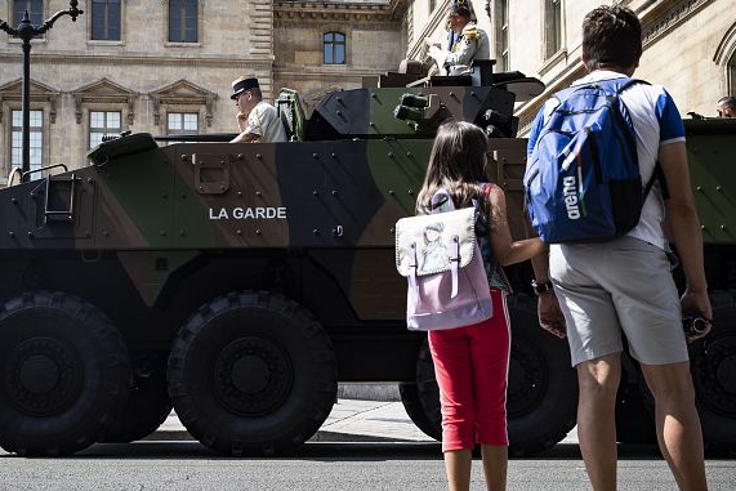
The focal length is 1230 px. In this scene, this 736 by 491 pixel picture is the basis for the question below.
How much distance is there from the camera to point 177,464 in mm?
7754

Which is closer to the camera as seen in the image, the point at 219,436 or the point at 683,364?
the point at 683,364

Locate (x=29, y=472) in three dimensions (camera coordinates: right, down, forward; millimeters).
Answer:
(-2009, 1345, 7221)

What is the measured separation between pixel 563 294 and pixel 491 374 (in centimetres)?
59

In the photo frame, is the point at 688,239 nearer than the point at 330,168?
Yes

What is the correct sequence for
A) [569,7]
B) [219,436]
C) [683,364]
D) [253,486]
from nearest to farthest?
1. [683,364]
2. [253,486]
3. [219,436]
4. [569,7]

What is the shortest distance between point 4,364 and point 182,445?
6.21ft

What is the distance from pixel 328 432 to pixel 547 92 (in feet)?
58.1

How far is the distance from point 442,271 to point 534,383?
11.8 ft

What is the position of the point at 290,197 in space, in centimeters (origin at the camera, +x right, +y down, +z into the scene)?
(-53, -33, 849)

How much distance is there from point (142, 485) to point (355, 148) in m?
2.97

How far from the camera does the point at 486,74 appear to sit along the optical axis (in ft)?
29.9

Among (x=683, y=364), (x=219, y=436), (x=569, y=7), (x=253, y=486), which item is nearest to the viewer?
(x=683, y=364)

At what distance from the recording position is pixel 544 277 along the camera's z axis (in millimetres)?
4454

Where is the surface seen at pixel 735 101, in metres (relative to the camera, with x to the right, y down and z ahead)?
(3.00, -1.18, 10.18)

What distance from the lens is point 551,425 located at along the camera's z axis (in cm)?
800

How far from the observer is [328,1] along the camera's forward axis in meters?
51.9

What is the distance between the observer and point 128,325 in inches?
350

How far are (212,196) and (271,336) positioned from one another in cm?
111

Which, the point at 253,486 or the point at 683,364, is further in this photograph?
the point at 253,486

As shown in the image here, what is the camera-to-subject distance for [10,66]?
44.9 m

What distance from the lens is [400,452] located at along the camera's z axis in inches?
351

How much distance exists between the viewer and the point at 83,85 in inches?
1793
